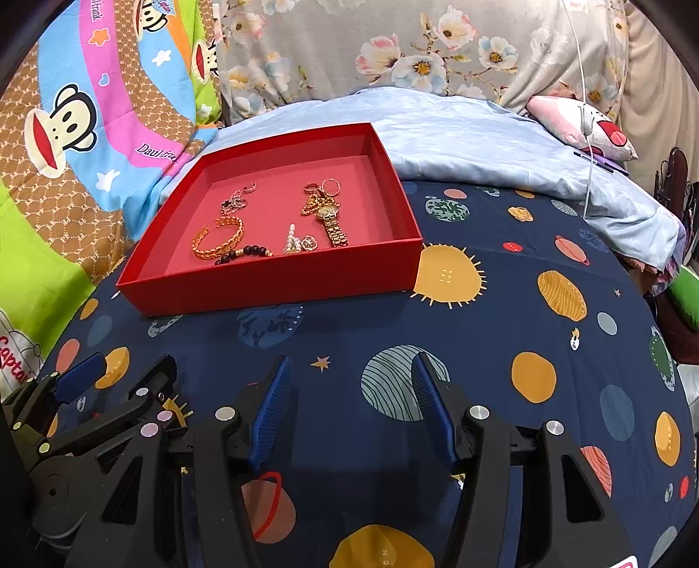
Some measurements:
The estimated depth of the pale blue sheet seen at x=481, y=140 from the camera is 0.437 m.
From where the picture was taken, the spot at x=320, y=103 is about 0.845 m away.
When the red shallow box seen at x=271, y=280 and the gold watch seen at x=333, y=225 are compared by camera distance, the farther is the gold watch.
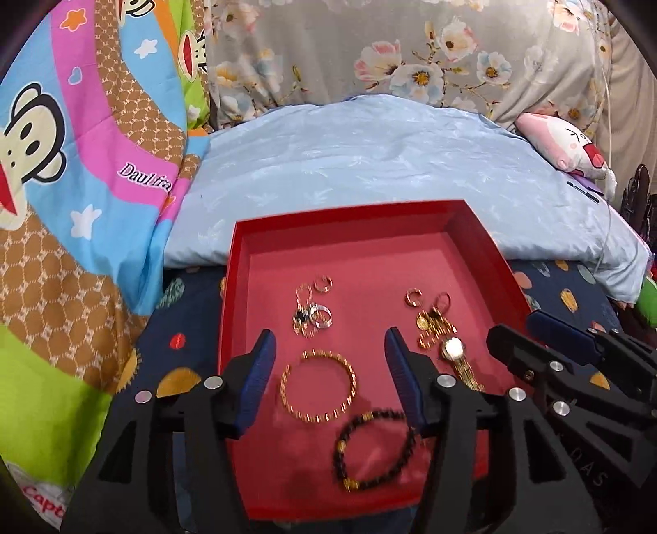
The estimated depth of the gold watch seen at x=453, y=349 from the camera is 0.185 m.
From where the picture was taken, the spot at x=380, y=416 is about 0.161 m away.
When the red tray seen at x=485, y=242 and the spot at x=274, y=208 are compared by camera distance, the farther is the spot at x=274, y=208.
